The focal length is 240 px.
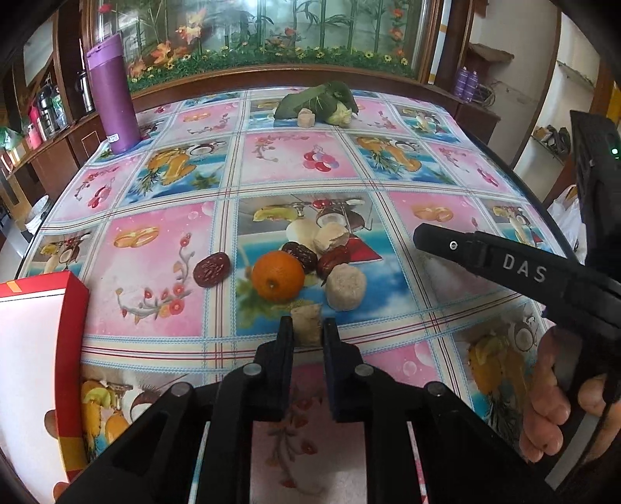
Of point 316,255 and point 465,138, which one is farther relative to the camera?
point 465,138

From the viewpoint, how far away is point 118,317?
0.435 ft

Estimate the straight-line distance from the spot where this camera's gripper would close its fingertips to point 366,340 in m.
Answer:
0.040

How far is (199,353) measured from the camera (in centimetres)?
12.8

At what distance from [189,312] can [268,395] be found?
0.102 meters

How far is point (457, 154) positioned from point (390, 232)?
282 millimetres

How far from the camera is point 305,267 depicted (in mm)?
157

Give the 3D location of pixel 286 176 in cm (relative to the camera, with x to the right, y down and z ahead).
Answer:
(-2.2, -8.7, 23.3)

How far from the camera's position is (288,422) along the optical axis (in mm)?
108

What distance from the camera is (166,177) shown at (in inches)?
9.11

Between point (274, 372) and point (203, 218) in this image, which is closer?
point (274, 372)

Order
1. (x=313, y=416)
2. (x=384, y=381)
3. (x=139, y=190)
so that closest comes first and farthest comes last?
(x=384, y=381) → (x=313, y=416) → (x=139, y=190)

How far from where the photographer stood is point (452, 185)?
0.845 ft

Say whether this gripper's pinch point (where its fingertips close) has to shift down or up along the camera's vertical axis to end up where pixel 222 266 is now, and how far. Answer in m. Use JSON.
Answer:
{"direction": "up", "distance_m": 0.032}

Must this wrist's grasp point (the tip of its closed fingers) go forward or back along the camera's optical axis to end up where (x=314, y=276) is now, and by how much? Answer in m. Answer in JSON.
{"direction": "forward", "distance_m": 0.035}

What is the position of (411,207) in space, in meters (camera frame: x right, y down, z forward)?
(0.102, -0.054, 0.218)

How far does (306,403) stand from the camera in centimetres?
11.6

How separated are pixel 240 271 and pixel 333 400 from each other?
119mm

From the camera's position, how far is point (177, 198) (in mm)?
207

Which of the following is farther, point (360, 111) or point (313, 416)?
point (360, 111)

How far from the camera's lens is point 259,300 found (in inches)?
5.99

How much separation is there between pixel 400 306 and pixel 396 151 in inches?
9.46

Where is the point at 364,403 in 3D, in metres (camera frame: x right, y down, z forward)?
(0.018, 0.044, 0.064)

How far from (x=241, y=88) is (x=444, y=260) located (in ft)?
3.886

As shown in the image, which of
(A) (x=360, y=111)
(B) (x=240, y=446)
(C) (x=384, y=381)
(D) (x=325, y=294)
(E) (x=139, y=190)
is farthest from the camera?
(A) (x=360, y=111)

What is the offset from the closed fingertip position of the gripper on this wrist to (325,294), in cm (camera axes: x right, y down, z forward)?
(1.2, -1.3, 2.8)

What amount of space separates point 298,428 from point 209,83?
4.175ft
